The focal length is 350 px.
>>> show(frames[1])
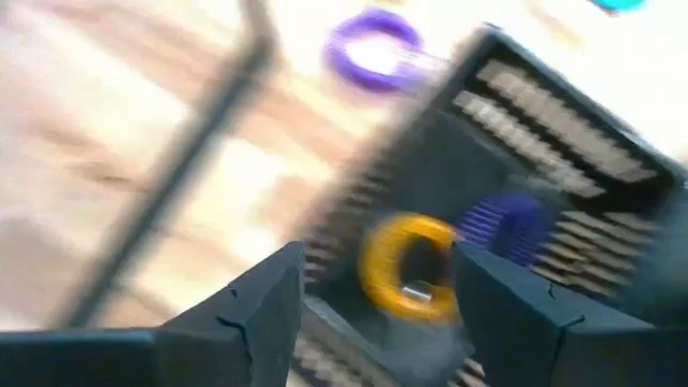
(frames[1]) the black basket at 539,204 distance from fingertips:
119 mm
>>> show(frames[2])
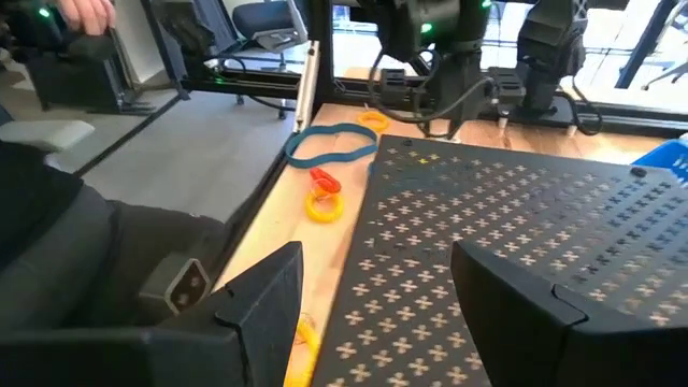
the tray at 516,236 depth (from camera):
208 mm
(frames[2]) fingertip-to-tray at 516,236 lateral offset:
88 mm to the right
